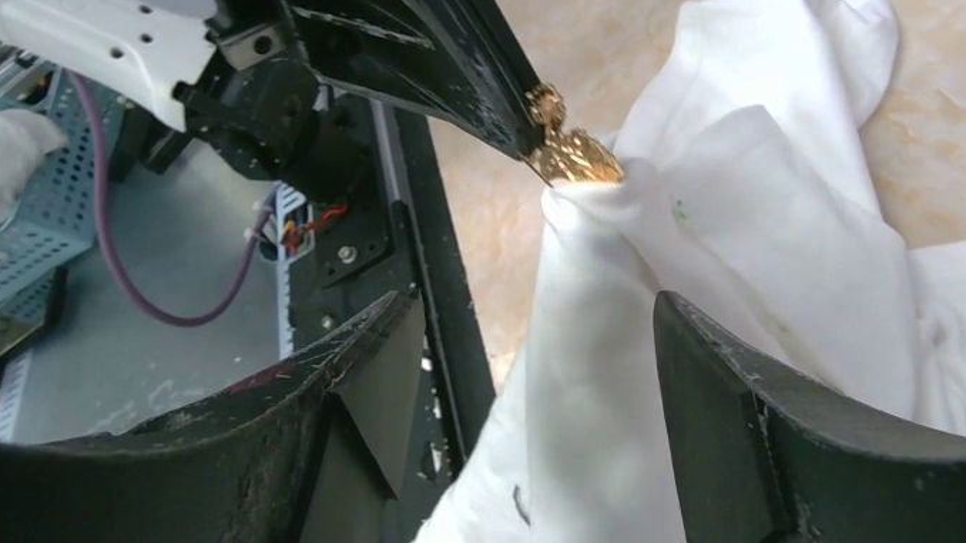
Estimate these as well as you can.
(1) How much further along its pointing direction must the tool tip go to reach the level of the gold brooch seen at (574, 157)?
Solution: 26 mm
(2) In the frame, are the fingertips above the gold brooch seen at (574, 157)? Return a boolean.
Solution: false
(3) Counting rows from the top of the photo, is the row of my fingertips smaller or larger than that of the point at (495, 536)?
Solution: smaller
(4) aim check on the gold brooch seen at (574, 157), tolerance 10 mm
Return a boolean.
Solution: false
